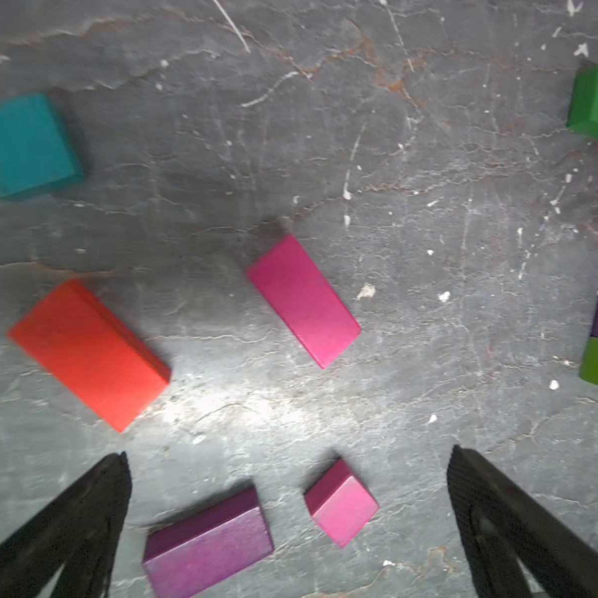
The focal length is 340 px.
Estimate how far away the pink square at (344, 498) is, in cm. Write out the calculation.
Physical span ≈ 3.1 cm
Edges: (318, 525), (361, 482)
Apparent span = √((361 - 318)² + (525 - 482)²) = 61 px
Depth = focal length × physical span / apparent span = 340 × 3.1 / 61 = 17.3 cm
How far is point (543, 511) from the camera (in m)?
0.070
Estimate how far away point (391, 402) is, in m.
0.199
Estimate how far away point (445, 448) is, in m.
0.213
